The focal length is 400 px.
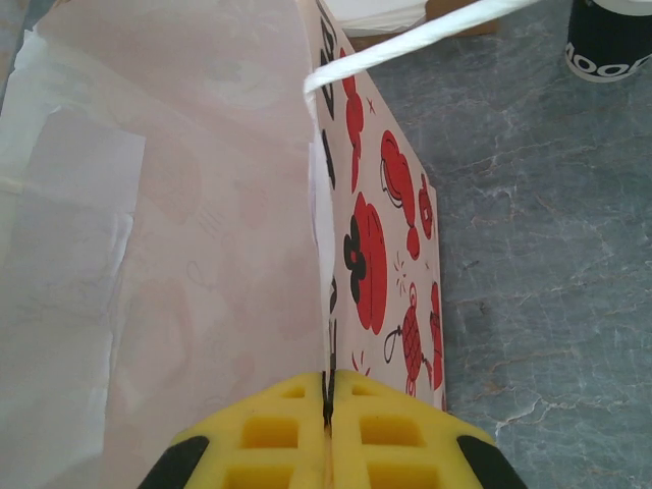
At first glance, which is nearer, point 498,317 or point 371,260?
point 371,260

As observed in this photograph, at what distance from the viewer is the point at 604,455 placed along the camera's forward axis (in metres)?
0.285

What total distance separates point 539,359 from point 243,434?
0.307 m

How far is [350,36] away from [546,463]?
406mm

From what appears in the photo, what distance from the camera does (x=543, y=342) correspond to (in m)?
0.311

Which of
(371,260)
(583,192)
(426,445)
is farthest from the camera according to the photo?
(583,192)

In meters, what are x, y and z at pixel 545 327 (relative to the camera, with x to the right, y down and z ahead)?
(0.170, 0.068, 0.313)

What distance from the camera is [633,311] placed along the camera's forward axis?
29.5cm

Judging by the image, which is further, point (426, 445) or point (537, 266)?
point (537, 266)

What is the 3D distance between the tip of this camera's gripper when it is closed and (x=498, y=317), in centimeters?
27.2

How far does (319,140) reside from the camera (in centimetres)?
10.0

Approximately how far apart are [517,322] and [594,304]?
0.190 ft

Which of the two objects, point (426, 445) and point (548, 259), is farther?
point (548, 259)

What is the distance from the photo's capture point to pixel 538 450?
0.299 metres

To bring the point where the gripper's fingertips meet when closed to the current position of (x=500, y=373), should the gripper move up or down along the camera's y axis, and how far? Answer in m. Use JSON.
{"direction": "down", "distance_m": 0.071}

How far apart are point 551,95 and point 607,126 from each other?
0.172 feet

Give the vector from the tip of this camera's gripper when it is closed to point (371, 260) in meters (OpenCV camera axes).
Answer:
(0.014, -0.028, 0.050)

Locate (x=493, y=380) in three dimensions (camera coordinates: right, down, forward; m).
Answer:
(0.131, 0.112, 0.318)

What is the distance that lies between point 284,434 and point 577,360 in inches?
12.15

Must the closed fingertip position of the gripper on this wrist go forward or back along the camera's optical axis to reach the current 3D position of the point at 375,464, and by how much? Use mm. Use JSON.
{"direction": "back", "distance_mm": 36}

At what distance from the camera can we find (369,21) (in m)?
0.372

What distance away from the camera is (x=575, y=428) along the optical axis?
0.293 m

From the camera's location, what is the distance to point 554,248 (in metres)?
0.321

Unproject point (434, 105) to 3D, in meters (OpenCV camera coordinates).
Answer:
(0.100, -0.130, 0.379)

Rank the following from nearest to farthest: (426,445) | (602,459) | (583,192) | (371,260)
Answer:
(426,445)
(371,260)
(602,459)
(583,192)

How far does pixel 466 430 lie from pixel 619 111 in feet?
1.197

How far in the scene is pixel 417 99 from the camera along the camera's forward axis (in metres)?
0.387
